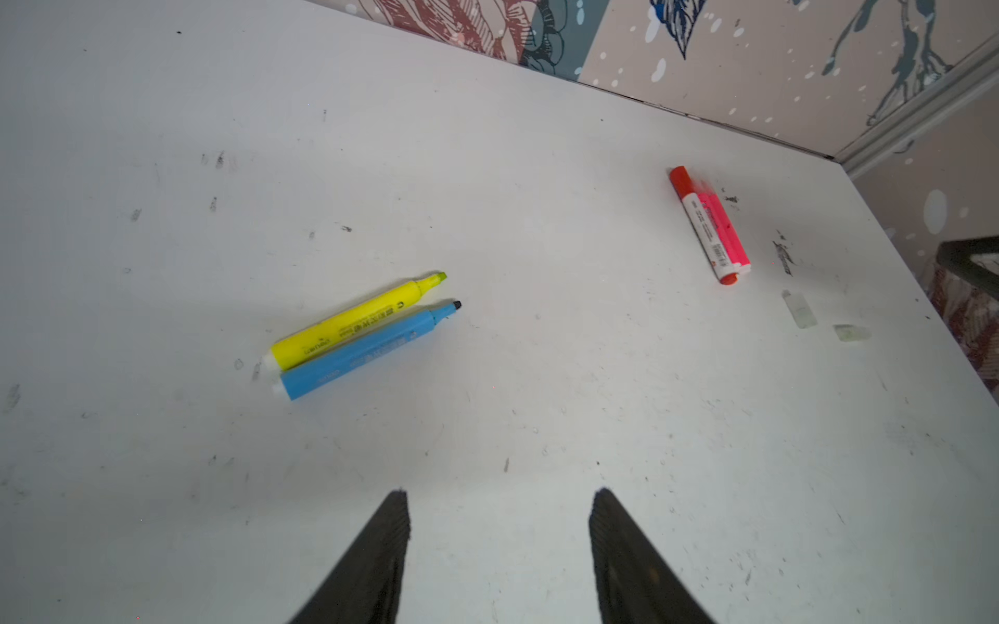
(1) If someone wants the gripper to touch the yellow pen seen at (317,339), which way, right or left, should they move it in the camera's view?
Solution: left
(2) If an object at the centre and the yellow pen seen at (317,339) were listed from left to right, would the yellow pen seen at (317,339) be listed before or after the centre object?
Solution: before
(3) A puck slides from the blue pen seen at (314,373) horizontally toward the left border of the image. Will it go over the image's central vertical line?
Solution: no
